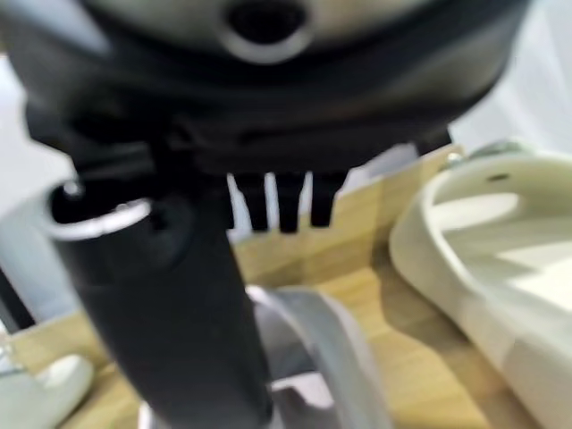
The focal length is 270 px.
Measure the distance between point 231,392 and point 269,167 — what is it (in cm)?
6.8

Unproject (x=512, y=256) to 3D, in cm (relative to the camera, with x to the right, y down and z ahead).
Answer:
(13.1, 1.7, 15.0)

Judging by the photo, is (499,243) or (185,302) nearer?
(185,302)

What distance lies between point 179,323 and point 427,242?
0.14 m

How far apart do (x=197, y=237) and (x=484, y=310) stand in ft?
0.42

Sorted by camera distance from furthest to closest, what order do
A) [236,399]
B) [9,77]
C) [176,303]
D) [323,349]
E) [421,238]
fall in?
[9,77]
[421,238]
[323,349]
[236,399]
[176,303]

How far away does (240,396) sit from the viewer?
84 millimetres

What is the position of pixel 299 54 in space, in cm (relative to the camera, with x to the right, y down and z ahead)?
(0.3, -2.8, 4.3)

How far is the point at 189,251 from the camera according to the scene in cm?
6.0

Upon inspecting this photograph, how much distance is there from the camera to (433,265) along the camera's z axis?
0.492 ft

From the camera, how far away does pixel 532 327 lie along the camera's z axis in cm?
10.7

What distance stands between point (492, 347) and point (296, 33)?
5.73 inches

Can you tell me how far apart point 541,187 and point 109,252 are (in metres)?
0.22

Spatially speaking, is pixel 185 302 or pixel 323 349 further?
pixel 323 349

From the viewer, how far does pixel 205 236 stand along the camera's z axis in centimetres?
6.3

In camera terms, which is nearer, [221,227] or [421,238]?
[221,227]

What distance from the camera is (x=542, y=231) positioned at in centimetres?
15.5

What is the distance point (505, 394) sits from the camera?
0.12 m

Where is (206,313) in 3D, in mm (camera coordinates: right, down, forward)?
(-19, 22, 66)

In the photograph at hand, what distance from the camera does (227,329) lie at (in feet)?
0.24

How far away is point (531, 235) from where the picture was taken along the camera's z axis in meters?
0.15

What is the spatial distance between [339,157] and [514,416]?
0.14 m

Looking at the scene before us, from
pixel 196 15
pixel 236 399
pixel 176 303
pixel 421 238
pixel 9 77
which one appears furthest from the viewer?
pixel 9 77
